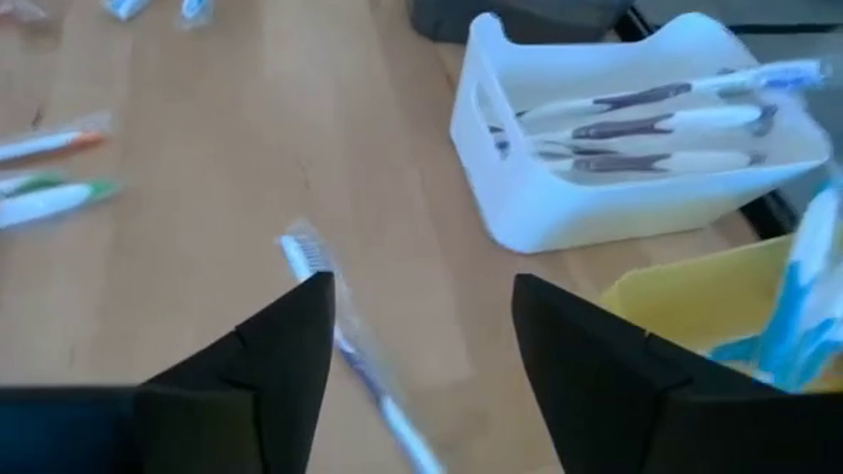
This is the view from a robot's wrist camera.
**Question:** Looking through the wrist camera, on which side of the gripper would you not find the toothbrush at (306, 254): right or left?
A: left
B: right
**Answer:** B

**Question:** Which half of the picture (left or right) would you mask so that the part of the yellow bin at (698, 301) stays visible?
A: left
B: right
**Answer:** A

